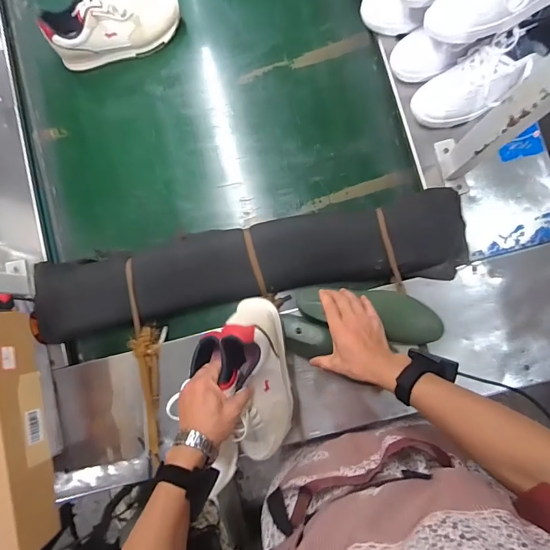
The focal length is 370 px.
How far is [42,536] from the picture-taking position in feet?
1.772

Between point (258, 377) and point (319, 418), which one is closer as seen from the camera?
point (258, 377)

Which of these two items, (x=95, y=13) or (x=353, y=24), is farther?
(x=353, y=24)

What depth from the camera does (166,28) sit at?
793mm

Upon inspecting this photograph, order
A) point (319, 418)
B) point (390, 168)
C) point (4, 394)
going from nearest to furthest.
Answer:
point (4, 394) < point (319, 418) < point (390, 168)

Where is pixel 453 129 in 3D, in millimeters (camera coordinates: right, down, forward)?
(346, -281, 733)

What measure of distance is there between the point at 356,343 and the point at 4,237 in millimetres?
843

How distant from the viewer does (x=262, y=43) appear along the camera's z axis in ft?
2.706

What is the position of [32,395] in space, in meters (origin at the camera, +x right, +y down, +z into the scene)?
(-0.382, 0.190, 0.583)

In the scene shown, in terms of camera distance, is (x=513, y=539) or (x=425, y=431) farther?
(x=425, y=431)

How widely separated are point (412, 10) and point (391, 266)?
474mm

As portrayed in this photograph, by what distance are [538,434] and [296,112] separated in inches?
27.42

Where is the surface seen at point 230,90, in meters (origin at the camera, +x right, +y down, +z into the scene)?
(-0.097, -0.397, 0.813)

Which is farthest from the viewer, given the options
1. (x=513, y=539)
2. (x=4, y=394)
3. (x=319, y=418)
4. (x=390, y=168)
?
(x=390, y=168)

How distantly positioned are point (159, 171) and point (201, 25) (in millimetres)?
342

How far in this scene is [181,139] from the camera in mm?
797

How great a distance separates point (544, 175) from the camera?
693 mm

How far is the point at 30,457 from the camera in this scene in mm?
558

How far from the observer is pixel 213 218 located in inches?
31.35

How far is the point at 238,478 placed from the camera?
132.6cm

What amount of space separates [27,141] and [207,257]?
457 mm

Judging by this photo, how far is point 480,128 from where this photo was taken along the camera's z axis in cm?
57.6

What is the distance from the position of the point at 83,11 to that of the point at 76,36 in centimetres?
5.0
